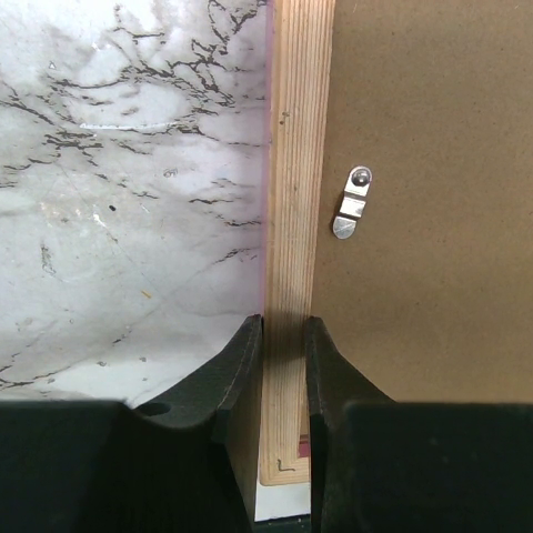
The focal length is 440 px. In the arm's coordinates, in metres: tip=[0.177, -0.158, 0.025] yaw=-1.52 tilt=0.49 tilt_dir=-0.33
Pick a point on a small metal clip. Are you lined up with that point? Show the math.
Small metal clip: pixel (352, 205)
Where the gripper would land: (286, 327)
Gap right in the image ≈ 0.023 m
Gap up in the image ≈ 0.041 m
Image right, in the arm's axes = (cos(yaw), sin(yaw)) = (cos(-1.52), sin(-1.52)) = (0.051, -0.999)
Image up, in the arm's axes = (-sin(yaw), cos(yaw)) = (0.999, 0.051)
Move = gap right × image right + gap up × image up = 0.023 × (0.051, -0.999) + 0.041 × (0.999, 0.051) = (0.042, -0.021) m
Goal = tip + move = (0.177, -0.158) + (0.042, -0.021) = (0.219, -0.179) m
Distance to move = √(0.042² + (-0.021)²) = 0.047 m
Lined up (within 0.02 m)? 0.047 ≥ 0.02, so no
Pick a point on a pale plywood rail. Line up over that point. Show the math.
Pale plywood rail: pixel (303, 21)
Where the gripper would land: (286, 327)
Gap right in the image ≈ 0.006 m
Gap up in the image ≈ 0.091 m
Image right, in the arm's axes = (cos(yaw), sin(yaw)) = (cos(-1.52), sin(-1.52)) = (0.051, -0.999)
Image up, in the arm's axes = (-sin(yaw), cos(yaw)) = (0.999, 0.051)
Move = gap right × image right + gap up × image up = 0.006 × (0.051, -0.999) + 0.091 × (0.999, 0.051) = (0.091, -0.001) m
Goal = tip + move = (0.177, -0.158) + (0.091, -0.001) = (0.268, -0.159) m
Distance to move = √(0.091² + (-0.001)²) = 0.091 m
Lined up already (within 0.02 m)? 0.091 ≥ 0.02, so no
